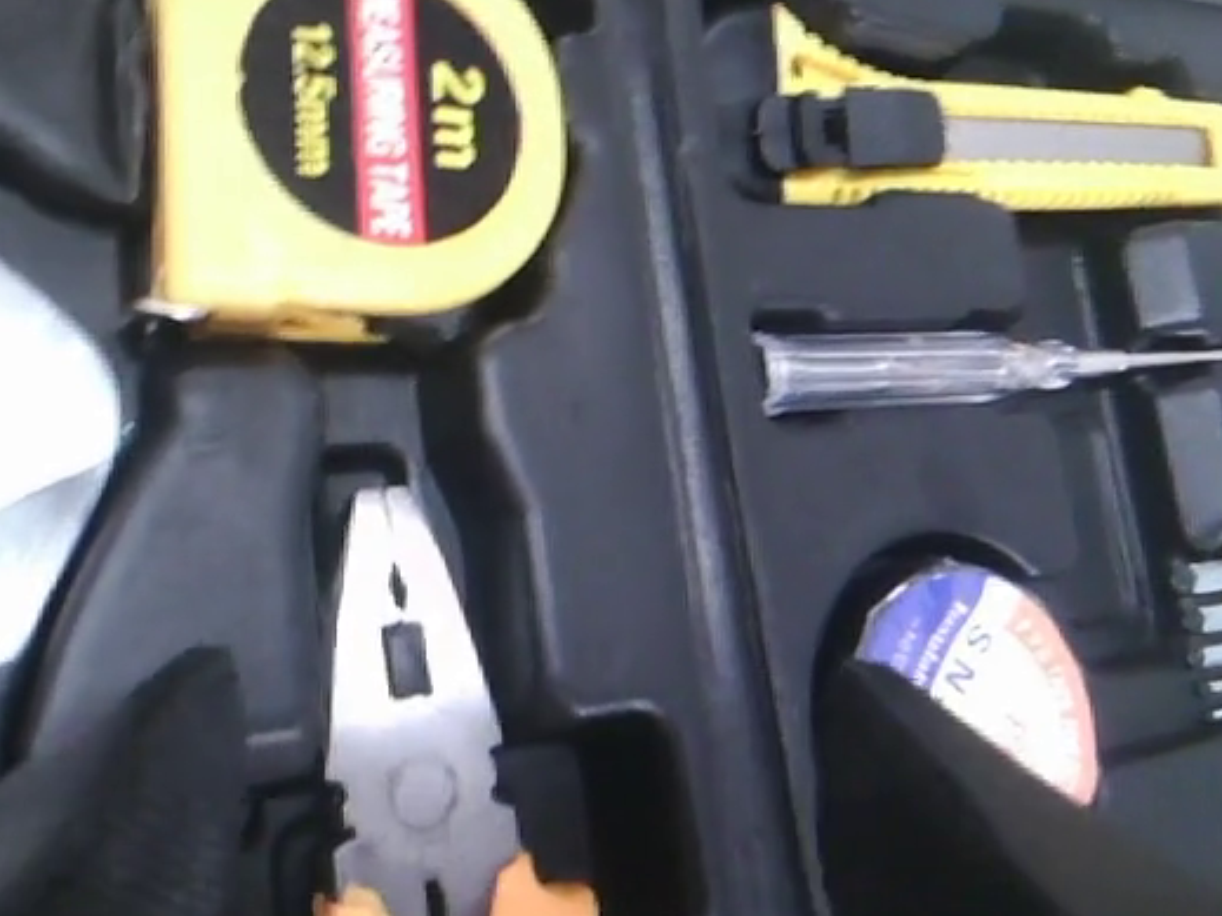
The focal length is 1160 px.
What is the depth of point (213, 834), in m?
0.099
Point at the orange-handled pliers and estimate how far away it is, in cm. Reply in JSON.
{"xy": [417, 754], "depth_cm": 15.9}
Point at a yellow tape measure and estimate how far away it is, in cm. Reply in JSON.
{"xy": [359, 133], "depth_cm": 15.7}
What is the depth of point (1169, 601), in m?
0.232
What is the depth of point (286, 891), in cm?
15.4
